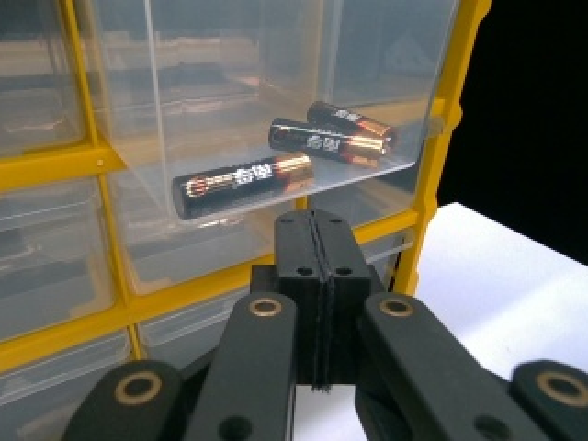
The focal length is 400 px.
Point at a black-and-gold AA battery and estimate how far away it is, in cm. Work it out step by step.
Position in the image: (208, 192)
Endpoints: (238, 165), (246, 203)
Size in pixels = √((246 − 238)² + (203 − 165)²) = 39 px
True size ≈ 1.3 cm
Distance from the camera = focal length × true size / size in pixels = 400 × 1.3 / 39 = 13.3 cm
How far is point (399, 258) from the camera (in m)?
0.363
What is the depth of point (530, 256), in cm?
50.2
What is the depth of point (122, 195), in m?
0.199
